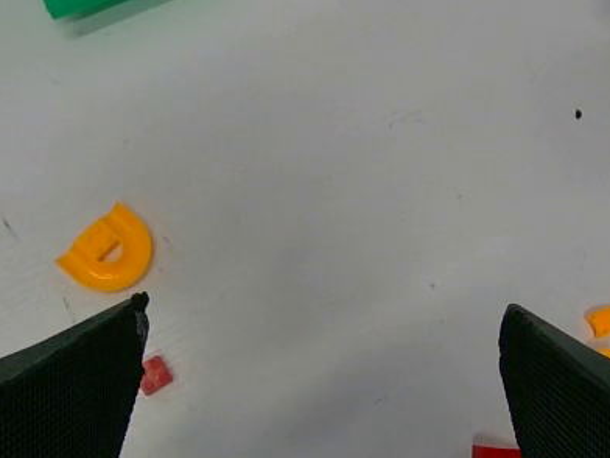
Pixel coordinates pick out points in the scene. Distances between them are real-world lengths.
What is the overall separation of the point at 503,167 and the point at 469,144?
0.03 meters

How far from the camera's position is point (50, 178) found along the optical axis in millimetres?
360

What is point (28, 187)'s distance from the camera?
357 mm

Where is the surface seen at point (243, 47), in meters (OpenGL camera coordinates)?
(-0.040, 0.118, -0.403)

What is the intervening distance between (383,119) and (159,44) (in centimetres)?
15.1

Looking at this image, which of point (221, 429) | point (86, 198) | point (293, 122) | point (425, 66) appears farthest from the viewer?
point (425, 66)

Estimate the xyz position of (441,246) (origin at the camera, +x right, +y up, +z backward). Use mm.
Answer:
(88, -12, -388)

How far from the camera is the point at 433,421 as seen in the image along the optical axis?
14.05 inches

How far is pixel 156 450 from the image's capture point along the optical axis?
33.0 cm

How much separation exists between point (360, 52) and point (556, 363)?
0.34 meters

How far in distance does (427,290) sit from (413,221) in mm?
45

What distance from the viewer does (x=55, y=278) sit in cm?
34.6

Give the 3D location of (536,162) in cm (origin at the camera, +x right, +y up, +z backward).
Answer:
(16.2, 4.6, -41.6)

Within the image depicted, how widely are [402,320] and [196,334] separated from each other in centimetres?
12.3

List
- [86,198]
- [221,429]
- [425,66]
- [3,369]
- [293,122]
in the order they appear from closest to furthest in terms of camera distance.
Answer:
[3,369] → [221,429] → [86,198] → [293,122] → [425,66]

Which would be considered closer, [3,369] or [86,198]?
[3,369]

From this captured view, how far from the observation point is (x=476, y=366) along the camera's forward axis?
1.215 ft

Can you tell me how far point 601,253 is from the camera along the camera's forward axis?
40.6 centimetres

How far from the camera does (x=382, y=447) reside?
348 millimetres

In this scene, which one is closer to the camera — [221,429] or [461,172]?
[221,429]

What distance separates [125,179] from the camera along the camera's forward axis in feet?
1.20

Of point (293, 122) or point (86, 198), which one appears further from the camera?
point (293, 122)

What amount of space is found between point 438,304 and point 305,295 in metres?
0.08
